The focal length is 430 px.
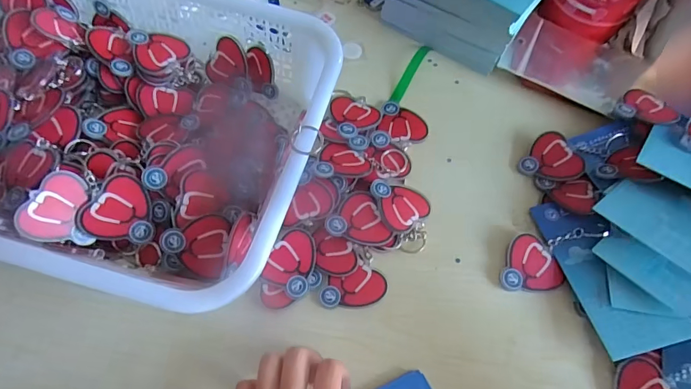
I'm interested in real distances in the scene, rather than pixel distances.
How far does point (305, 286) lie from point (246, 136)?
0.14 metres

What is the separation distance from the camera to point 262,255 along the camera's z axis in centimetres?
28.3

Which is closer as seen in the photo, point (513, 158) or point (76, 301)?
point (76, 301)

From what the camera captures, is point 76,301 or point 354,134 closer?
point 76,301

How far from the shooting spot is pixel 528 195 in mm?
395

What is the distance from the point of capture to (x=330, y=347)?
0.33 m

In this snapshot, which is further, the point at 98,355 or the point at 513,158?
the point at 513,158

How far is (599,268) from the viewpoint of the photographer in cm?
35.2

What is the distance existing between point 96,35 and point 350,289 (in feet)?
1.09

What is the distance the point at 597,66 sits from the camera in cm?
49.8

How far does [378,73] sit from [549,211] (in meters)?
0.22

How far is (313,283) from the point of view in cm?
34.8

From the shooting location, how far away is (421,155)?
0.41 metres

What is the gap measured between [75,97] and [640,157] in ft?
1.66

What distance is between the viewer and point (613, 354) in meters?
0.32

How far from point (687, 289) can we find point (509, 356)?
0.477 ft

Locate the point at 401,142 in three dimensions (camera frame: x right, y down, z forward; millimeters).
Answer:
(54, -51, 414)

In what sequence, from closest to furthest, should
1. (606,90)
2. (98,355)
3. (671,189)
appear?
(98,355), (671,189), (606,90)

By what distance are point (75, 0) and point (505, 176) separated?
0.45 m

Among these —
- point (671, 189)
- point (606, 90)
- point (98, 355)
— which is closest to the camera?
point (98, 355)

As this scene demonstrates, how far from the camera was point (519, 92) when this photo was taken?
0.45 m

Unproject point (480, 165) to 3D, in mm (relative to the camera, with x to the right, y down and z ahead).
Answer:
(130, -27, 410)

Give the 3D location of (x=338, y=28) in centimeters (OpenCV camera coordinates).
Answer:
(-0.8, -18.7, 48.3)
